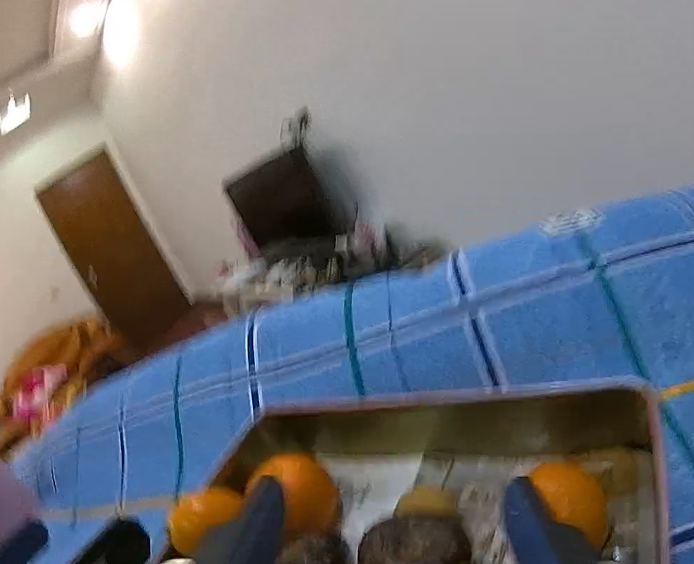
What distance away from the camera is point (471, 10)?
1007 millimetres

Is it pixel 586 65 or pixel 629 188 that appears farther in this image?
pixel 629 188

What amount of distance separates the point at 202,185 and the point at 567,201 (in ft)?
7.942

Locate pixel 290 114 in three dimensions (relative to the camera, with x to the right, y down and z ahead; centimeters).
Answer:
(-25.7, -74.7, 181.5)

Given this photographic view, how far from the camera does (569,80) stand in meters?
0.924

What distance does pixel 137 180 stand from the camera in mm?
3965

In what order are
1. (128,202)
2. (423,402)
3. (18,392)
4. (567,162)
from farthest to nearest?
(128,202) → (18,392) → (567,162) → (423,402)

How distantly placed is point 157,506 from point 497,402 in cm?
27.1

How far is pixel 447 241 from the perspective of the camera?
1.555m

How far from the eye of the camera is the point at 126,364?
310.3cm

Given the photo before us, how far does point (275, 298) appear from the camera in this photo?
1847mm

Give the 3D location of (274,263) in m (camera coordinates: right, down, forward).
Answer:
(-0.378, -0.102, 2.253)

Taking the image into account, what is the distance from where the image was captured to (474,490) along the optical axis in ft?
0.594

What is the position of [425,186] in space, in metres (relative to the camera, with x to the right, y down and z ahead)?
(0.267, -0.345, 1.493)

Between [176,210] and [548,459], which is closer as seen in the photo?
[548,459]

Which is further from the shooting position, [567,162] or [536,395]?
[567,162]

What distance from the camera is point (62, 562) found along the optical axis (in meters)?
0.262

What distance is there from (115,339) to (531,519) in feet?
11.756

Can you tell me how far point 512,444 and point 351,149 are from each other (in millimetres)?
1597

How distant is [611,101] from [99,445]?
1.191 metres

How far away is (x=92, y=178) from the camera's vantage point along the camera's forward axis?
3923mm

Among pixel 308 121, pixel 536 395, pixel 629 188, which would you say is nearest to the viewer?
pixel 536 395
